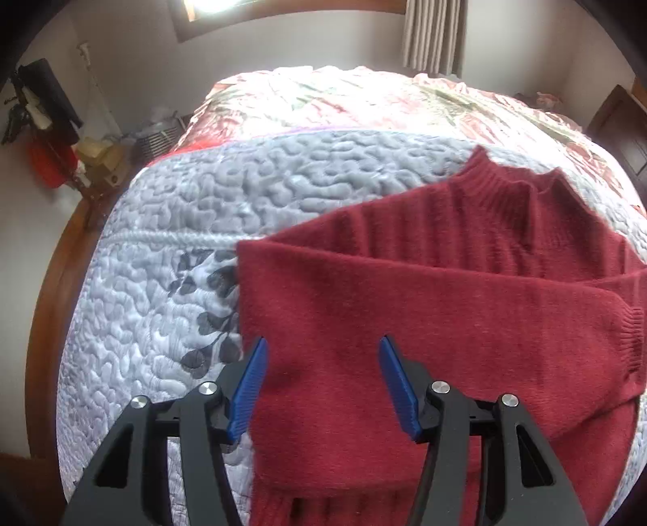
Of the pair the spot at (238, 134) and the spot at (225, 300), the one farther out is the spot at (238, 134).
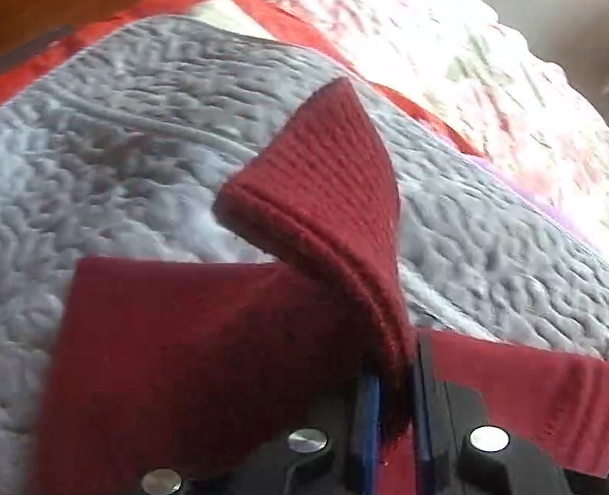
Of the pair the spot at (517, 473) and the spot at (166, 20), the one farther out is the spot at (166, 20).
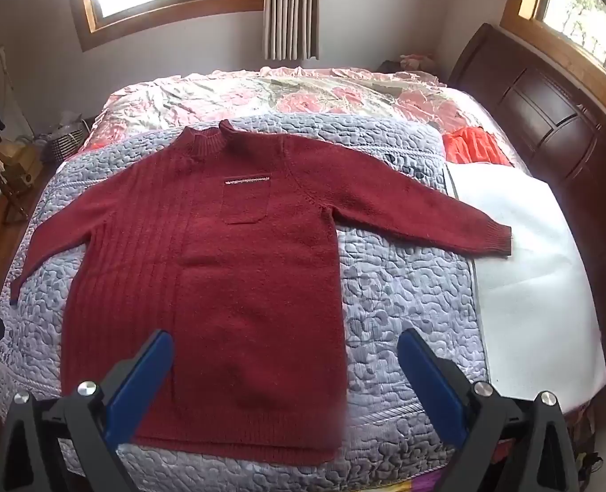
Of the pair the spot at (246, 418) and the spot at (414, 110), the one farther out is the spot at (414, 110).
